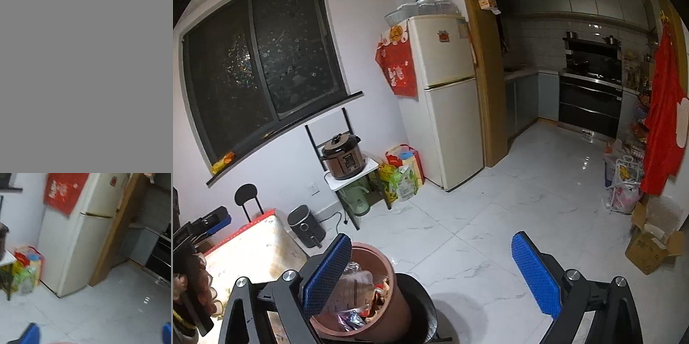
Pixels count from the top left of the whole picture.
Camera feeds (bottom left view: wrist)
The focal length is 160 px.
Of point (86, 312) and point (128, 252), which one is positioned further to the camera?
point (128, 252)

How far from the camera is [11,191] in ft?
4.232

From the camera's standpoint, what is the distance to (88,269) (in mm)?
1789

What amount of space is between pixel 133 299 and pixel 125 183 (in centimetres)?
142.1

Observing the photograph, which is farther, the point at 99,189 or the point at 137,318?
the point at 137,318

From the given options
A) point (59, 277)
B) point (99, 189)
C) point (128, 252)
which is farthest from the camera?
point (128, 252)

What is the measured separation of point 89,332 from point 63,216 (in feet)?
3.392

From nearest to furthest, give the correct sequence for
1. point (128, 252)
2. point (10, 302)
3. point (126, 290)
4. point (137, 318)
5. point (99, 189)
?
1. point (99, 189)
2. point (10, 302)
3. point (137, 318)
4. point (126, 290)
5. point (128, 252)

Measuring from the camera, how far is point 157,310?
197.3 cm

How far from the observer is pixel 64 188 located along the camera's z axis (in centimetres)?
134.3

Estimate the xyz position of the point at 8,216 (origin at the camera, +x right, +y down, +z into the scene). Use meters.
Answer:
(-0.722, -0.409, 1.393)

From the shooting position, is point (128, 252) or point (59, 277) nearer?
point (59, 277)

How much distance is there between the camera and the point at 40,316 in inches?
52.30

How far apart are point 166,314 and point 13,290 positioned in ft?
6.246

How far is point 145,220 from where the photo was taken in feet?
10.727

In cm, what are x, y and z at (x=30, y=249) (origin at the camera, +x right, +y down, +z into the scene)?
(-60.7, -11.2, 173.9)

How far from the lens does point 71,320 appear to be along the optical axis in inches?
55.35

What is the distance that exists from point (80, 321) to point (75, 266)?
511 mm

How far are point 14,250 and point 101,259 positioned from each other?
955 mm

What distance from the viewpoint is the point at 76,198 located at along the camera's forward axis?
4.217 feet

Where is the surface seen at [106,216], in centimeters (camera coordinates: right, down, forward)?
(19.5, -40.0, 151.6)

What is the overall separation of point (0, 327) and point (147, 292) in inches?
81.93

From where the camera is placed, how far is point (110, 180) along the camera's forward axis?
125.8 centimetres
